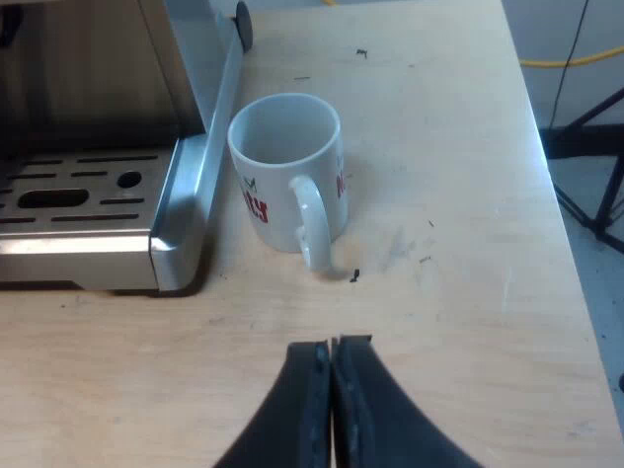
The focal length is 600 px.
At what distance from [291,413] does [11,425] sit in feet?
1.30

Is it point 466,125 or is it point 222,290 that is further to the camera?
point 466,125

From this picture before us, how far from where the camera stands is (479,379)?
396 mm

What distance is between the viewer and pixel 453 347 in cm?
41.3

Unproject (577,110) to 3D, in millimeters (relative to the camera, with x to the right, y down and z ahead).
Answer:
(618, -289, 1415)

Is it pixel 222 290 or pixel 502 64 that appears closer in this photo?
pixel 222 290

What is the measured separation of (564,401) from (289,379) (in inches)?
13.34

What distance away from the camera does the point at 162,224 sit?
17.35 inches

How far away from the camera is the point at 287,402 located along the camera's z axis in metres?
0.09

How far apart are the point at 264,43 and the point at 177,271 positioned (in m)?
0.35

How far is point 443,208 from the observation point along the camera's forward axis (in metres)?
0.50

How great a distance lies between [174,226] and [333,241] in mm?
126

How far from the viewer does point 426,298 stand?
1.449ft

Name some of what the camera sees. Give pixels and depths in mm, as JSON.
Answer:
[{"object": "white mug", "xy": [285, 171], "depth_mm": 412}]

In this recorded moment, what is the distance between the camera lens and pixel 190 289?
1.538 feet

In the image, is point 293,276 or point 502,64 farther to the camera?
point 502,64

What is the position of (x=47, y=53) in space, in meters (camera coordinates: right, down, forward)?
(-0.196, -0.134, 0.457)

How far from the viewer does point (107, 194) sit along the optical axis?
465 mm
